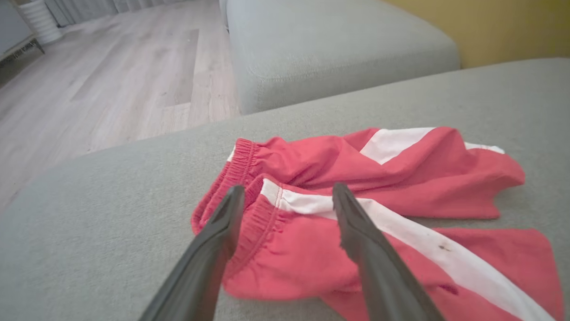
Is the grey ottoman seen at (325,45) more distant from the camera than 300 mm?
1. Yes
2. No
1
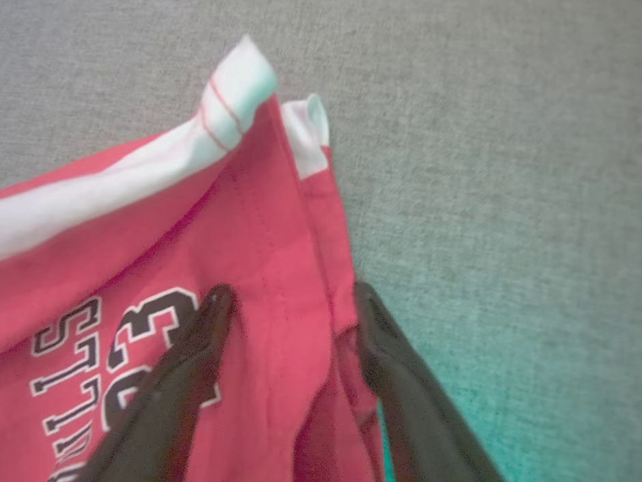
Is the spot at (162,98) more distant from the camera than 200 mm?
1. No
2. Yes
1
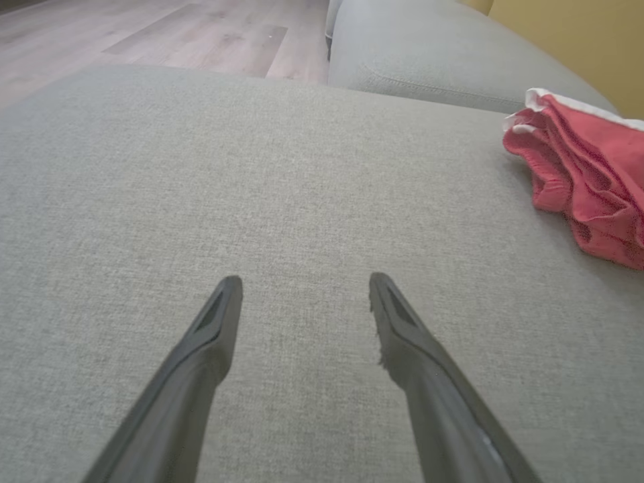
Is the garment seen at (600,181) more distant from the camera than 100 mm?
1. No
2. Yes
2
